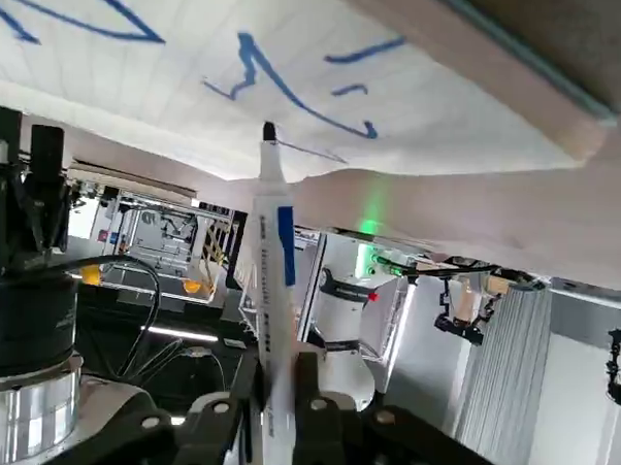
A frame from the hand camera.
(1) depth of pixel (189, 152) relative to the marker near (272, 278), how much more
Use cm.
Solution: 9.5 cm
(2) Depth to pixel (41, 413), please. Use cm.
Solution: 25.6 cm
(3) Estimate how far pixel (215, 154) lies from the marker near (272, 278) in the physical scene. Use cm.
Solution: 10.4 cm
(4) For this photo, is pixel (249, 362) or pixel (443, 442) closer to the camera?
Solution: Pixel (443, 442)
(5) Give me the depth of pixel (11, 454). Use cm.
Solution: 24.5 cm
(6) Straight-line distance, pixel (41, 413) to pixel (388, 54)? Use cm.
Solution: 30.4 cm
(7) I need to know which is nearer the camera, pixel (215, 154) or pixel (388, 54).
Solution: Pixel (388, 54)
